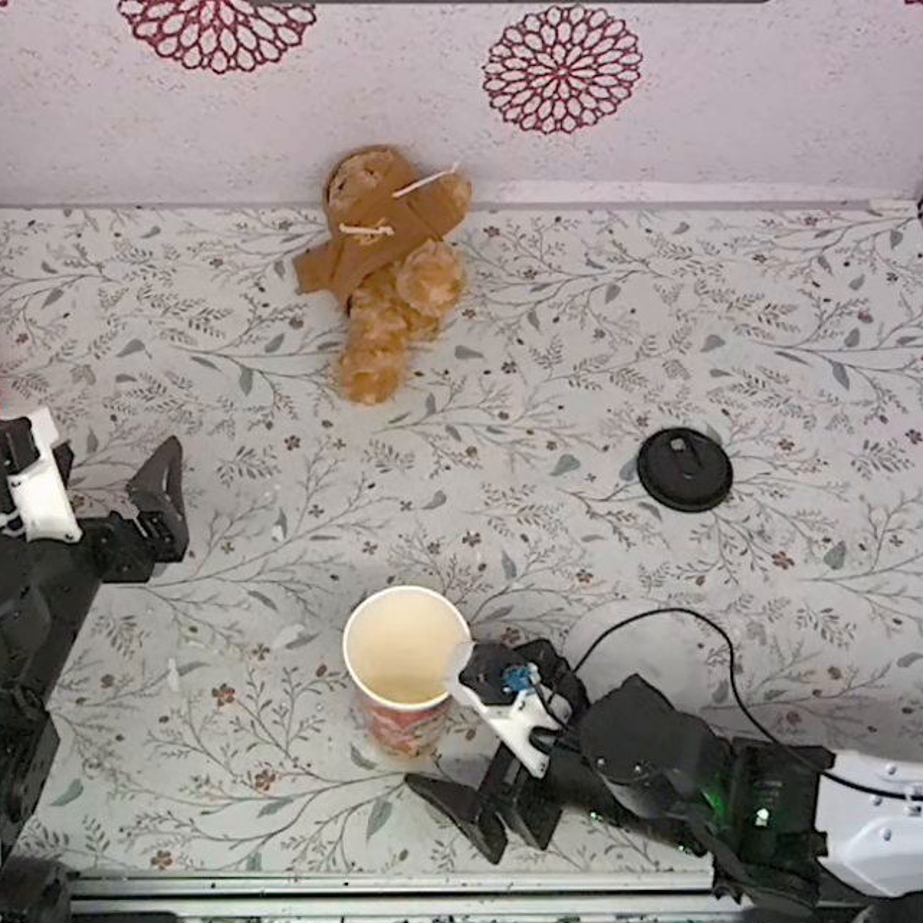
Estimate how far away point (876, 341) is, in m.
1.123
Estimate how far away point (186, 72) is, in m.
1.139
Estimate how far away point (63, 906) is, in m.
0.680
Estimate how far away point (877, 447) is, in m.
1.039
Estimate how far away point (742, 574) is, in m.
0.954
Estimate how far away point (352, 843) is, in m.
0.815
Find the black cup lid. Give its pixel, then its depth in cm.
(683, 469), 100.7 cm
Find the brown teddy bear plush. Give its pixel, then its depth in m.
(387, 246), 1.091 m
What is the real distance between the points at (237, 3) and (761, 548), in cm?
72.4
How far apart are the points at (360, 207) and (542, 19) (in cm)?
27.0
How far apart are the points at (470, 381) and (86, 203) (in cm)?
51.1
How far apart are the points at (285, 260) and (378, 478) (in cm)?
29.2
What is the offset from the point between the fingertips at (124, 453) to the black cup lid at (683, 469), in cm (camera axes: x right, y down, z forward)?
47.8, 4.2, 20.1
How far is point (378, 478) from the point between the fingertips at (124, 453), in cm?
28.9
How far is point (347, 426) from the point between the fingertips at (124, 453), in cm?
29.4
